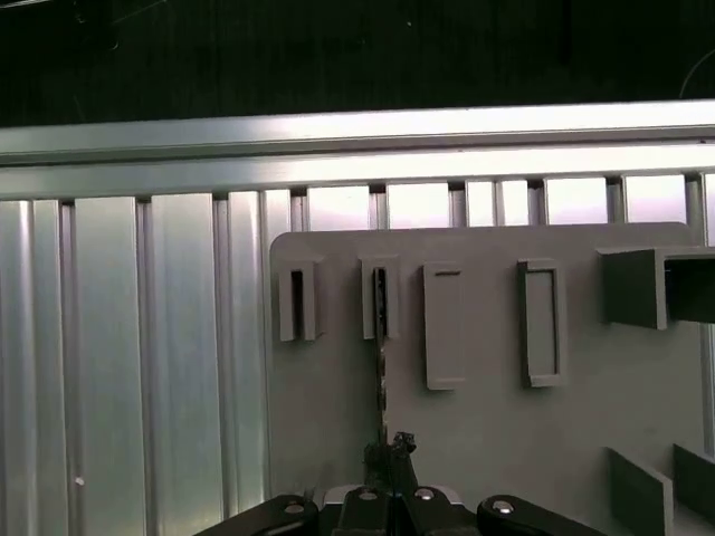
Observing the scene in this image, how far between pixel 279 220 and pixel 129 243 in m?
0.077

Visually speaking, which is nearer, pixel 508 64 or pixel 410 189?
pixel 410 189

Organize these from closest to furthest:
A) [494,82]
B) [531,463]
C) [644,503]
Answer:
[644,503]
[531,463]
[494,82]

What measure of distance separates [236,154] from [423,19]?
3.288ft

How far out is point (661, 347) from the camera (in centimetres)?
21.4

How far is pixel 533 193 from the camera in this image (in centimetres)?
22.3

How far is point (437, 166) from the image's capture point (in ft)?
0.729

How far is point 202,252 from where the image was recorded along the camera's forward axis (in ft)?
0.731

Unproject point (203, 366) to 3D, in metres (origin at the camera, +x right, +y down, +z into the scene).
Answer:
(-0.076, 0.047, 0.222)

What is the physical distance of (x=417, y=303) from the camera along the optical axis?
213 millimetres

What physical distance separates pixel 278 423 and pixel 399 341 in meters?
0.072

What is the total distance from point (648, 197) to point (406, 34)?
0.972m

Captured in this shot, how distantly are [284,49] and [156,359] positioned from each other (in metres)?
0.994

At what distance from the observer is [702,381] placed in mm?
221

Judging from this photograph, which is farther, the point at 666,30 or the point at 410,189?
the point at 666,30

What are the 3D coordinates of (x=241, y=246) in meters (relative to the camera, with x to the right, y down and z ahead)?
(-0.057, -0.014, 0.223)

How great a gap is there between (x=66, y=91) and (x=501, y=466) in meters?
1.230

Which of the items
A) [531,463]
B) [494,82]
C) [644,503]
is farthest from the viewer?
[494,82]

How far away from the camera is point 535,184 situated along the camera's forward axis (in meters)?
0.223

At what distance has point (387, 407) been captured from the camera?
21.5cm

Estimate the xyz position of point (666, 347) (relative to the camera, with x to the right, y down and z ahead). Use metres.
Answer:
(0.152, 0.036, 0.214)

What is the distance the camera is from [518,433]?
214 mm

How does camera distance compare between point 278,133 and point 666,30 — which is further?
point 666,30
